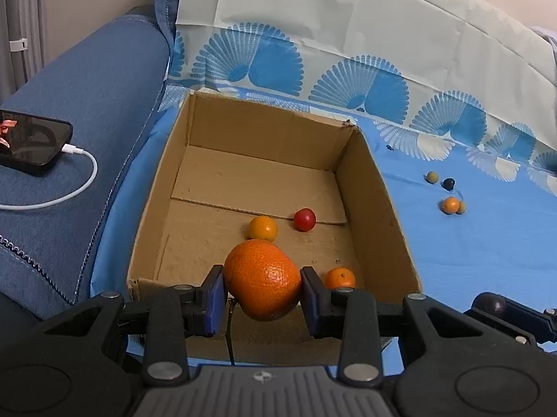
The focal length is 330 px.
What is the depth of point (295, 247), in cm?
44.9
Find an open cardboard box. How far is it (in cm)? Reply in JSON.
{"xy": [379, 207], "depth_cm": 42.3}
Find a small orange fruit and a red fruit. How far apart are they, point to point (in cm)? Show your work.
Small orange fruit: pixel (263, 228), depth ≈ 42.6 cm
Red fruit: pixel (304, 219), depth ≈ 46.3 cm
Offset across the image ≈ 5.8 cm
Depth offset = 46.3 − 42.6 = 3.7 cm
Distance = √(offset across the image² + depth offset²) = √(5.8² + 3.7²) = 6.9 cm
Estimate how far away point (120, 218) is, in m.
0.42
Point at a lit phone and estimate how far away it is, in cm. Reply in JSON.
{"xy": [7, 140], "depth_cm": 26.4}
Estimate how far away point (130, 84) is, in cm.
48.4
